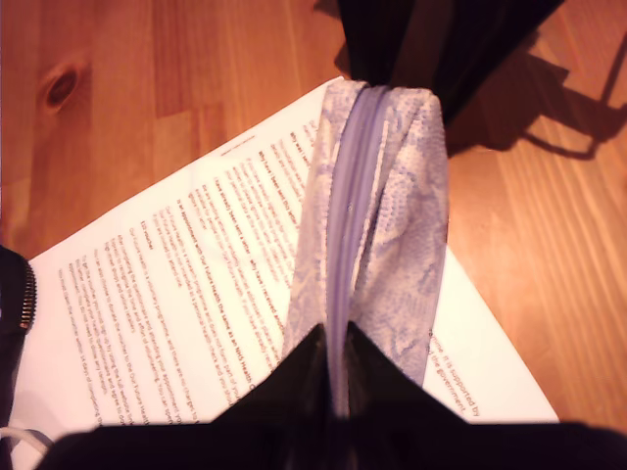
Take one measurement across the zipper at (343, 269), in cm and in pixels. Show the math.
Physical span ≈ 9.7 cm
Opposite edges: (329, 386), (367, 86)
Apparent span = √((367 - 329)² + (386 - 86)²) = 302 px
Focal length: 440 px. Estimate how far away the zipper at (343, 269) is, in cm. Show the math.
Depth = focal length · physical span / apparent span = 440 · 9.7 / 302 = 14.1 cm
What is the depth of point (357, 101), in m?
0.147
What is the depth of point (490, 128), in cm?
22.0
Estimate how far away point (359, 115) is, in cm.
14.3
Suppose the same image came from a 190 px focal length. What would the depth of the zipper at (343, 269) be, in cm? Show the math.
Depth = focal length · physical span / apparent span = 190 · 9.7 / 302 = 6.1 cm
